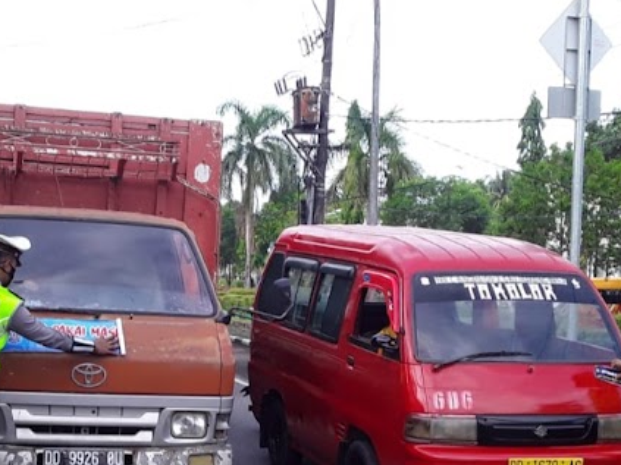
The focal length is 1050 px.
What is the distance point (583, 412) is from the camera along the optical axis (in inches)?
269

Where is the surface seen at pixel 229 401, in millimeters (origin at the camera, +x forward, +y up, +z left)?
(6109, -992, 474)

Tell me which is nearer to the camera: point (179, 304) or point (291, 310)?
point (179, 304)

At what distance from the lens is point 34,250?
22.1 ft

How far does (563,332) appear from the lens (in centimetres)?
732

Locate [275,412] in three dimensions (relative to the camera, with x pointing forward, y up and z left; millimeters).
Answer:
(9395, -1631, 318)

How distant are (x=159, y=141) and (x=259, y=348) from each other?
7.53 ft

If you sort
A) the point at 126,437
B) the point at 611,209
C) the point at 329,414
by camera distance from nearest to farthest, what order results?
the point at 126,437
the point at 329,414
the point at 611,209

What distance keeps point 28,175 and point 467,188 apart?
164 feet

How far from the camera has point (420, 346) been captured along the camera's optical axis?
22.9ft

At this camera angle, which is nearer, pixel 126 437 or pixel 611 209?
pixel 126 437

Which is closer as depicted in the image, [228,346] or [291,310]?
[228,346]

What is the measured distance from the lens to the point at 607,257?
41.1 metres

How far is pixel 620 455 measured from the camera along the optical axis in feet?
22.5

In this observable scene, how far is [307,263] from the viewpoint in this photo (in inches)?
366

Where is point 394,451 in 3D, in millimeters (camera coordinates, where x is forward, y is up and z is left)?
(6786, -1425, -545)

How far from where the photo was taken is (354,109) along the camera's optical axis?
4627 centimetres

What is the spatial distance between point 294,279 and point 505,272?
2.59 meters

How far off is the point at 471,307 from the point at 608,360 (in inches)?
39.0

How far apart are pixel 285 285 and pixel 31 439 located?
2136mm

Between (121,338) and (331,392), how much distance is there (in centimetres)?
247

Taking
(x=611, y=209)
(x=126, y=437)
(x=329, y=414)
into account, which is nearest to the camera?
(x=126, y=437)

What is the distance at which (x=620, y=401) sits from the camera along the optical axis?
701 centimetres
